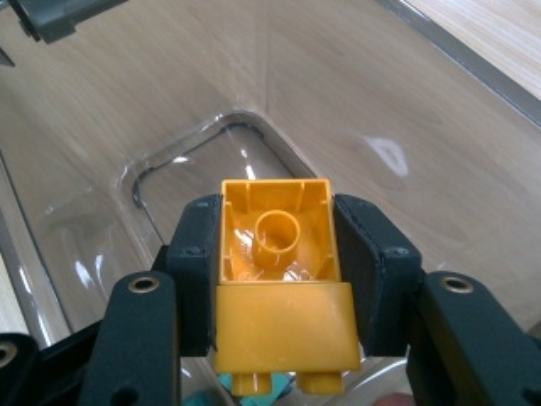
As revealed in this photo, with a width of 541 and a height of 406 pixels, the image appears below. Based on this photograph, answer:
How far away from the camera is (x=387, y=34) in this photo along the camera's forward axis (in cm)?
15.9

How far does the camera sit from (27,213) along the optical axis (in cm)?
10.8

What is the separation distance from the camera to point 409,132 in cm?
18.6

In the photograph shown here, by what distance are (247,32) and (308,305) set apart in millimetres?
207

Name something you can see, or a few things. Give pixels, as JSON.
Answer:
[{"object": "orange toy brick", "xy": [279, 279]}]

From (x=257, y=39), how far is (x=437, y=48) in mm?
131

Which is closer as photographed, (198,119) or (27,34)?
(27,34)

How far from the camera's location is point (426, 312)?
6.7 cm

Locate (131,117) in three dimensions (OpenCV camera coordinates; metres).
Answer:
(-0.096, -0.059, 0.246)

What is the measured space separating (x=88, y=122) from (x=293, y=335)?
7.95 inches

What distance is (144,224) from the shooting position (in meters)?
0.244

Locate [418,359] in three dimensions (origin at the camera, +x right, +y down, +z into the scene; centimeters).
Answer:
(2.8, 2.9, 7.0)

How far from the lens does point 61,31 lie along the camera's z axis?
178mm

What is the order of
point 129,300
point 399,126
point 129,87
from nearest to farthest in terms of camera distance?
point 129,300 < point 399,126 < point 129,87

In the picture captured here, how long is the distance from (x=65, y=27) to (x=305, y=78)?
0.136 meters

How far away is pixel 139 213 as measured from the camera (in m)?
0.247

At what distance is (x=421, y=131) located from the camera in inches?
7.00

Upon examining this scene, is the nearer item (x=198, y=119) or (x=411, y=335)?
(x=411, y=335)
